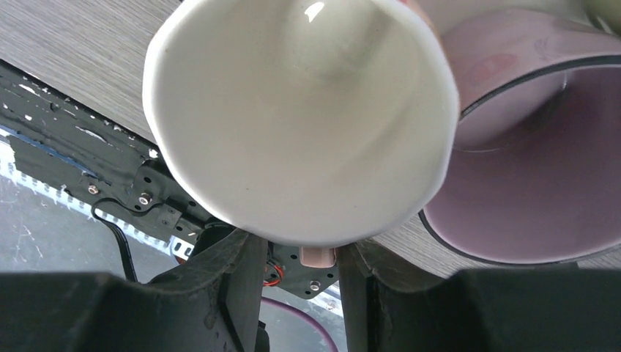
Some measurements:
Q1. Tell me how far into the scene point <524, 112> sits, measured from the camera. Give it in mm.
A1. roughly 173 mm

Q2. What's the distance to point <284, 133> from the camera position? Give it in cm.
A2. roughly 11.4 cm

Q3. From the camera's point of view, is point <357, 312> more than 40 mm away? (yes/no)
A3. yes

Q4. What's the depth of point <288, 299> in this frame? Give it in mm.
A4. roughly 348 mm

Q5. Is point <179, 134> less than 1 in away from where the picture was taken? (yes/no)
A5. no

